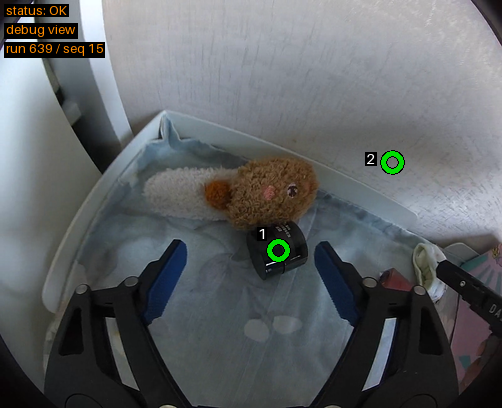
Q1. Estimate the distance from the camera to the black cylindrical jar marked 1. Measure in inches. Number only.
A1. 5.4

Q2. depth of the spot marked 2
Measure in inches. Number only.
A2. 5.3

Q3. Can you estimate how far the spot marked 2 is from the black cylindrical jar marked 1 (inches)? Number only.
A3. 5.1

